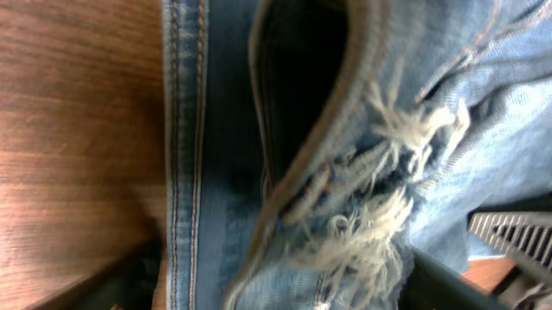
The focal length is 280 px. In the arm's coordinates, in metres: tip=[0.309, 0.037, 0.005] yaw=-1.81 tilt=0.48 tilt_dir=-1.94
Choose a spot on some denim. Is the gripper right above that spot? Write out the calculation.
Denim: at (359, 127)
Going straight down, the gripper lands at: (260, 233)
Offset right in the picture ≈ 0.041 m
Offset up in the picture ≈ 0.035 m
Picture right, in the arm's axes = (cos(yaw), sin(yaw)) = (cos(-1.81), sin(-1.81)) = (-0.237, -0.972)
Picture up, in the arm's axes = (-sin(yaw), cos(yaw)) = (0.972, -0.237)
Move = offset right × picture right + offset up × picture up = 0.041 × (-0.237, -0.972) + 0.035 × (0.972, -0.237) = (0.024, -0.048) m
Target = tip + move = (0.309, 0.037) + (0.024, -0.048) = (0.333, -0.011) m
Distance to move = √(0.024² + (-0.048)²) = 0.054 m
Lined up (within 0.02 m)? 0.054 ≥ 0.02, so no
